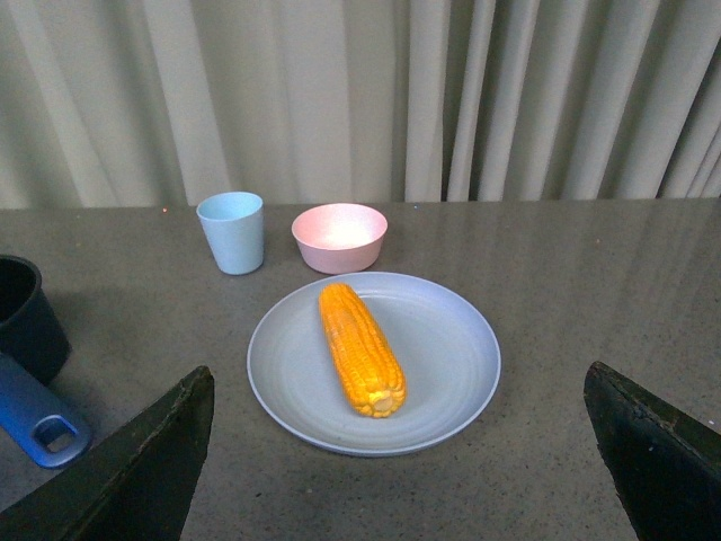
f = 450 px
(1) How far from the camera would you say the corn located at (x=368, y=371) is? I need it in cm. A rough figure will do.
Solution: 35 centimeters
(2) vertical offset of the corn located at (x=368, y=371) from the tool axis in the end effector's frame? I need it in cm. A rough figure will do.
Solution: 17 centimeters down
